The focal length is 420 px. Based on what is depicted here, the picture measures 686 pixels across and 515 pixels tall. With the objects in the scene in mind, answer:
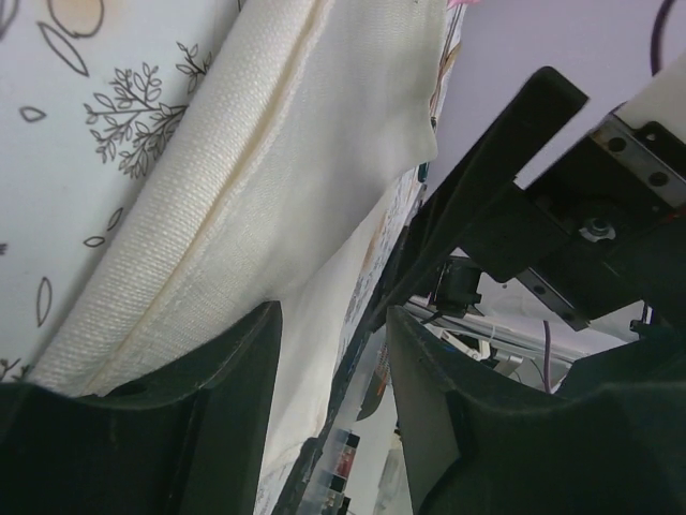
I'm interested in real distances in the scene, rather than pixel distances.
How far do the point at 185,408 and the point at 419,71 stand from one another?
0.654 feet

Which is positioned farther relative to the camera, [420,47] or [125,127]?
[420,47]

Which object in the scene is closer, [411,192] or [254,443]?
[254,443]

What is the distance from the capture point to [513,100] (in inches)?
6.28

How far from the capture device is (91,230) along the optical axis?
2.61 inches

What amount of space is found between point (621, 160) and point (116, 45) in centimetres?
18.2

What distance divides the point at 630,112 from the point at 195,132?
169 millimetres

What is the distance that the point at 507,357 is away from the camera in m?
1.020

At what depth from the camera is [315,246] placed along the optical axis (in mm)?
170

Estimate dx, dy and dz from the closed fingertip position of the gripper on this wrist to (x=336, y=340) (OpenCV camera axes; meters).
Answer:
(0.002, 0.036, 0.140)

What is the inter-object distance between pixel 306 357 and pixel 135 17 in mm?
185

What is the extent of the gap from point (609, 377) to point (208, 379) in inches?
7.04

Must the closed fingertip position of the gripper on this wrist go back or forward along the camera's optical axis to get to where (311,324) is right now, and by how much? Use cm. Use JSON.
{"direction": "forward", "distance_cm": 6.8}

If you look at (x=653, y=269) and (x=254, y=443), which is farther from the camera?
(x=653, y=269)

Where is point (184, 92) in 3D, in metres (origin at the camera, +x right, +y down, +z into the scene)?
(-0.028, -0.031, 0.078)

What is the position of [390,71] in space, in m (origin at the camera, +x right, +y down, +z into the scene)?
(0.024, -0.081, 0.179)

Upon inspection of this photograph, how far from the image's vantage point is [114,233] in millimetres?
71

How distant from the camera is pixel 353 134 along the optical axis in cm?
16.9

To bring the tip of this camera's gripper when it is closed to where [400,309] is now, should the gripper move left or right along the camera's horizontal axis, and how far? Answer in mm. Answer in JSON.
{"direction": "right", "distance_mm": 23}

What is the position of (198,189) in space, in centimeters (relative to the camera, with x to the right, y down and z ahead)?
(-2.4, -1.3, 7.5)

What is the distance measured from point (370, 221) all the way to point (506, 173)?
155 millimetres

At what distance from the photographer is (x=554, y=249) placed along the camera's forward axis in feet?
0.644

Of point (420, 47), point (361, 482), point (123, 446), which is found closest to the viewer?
point (123, 446)

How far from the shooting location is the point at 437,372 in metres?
0.085

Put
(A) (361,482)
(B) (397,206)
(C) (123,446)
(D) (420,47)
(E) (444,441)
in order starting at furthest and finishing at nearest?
1. (A) (361,482)
2. (B) (397,206)
3. (D) (420,47)
4. (E) (444,441)
5. (C) (123,446)

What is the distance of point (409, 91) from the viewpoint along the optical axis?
214 mm

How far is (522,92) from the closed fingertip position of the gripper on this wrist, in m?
0.108
